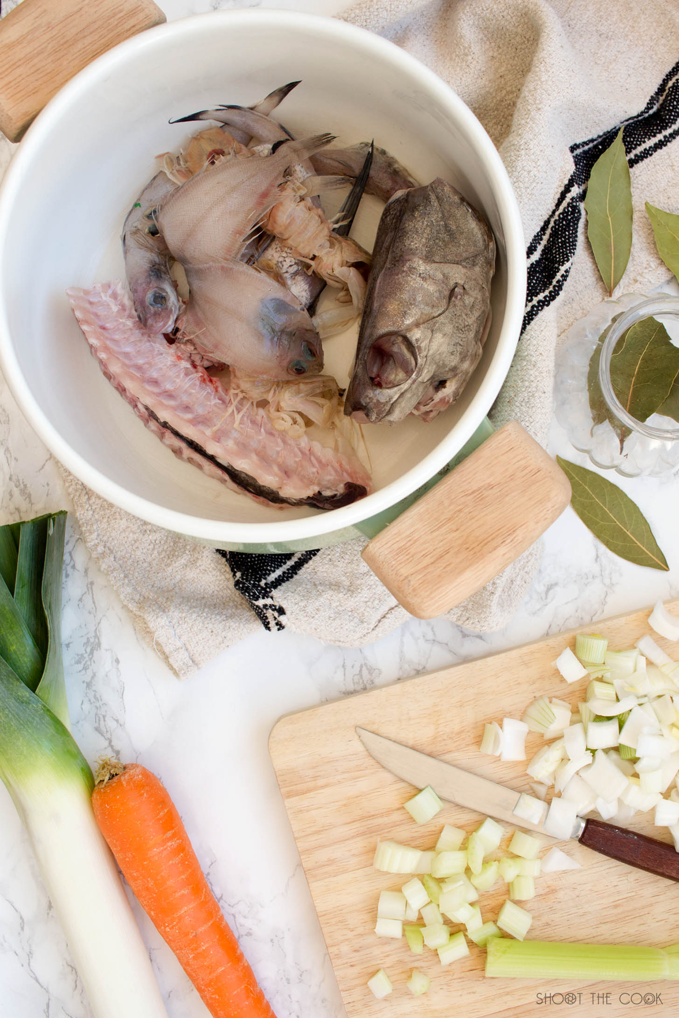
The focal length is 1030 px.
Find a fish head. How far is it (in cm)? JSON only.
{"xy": [291, 336], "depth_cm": 47.7}
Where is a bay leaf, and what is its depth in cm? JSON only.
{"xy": [611, 213], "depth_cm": 54.5}
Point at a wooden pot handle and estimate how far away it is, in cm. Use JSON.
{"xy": [469, 524], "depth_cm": 42.3}
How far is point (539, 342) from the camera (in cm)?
52.0
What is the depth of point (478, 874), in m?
0.57
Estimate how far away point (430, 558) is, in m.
0.42
